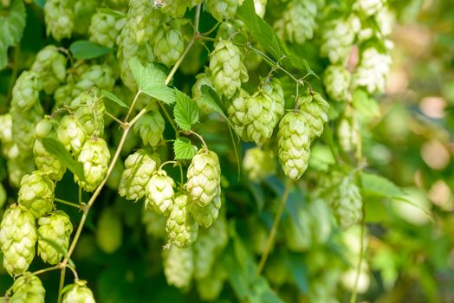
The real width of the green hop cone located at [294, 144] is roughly 1.6 cm.
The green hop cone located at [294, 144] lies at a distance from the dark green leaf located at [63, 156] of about 11.7 cm.
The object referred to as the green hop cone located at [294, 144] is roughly 3.5 cm long.
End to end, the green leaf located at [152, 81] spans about 3.2 cm.
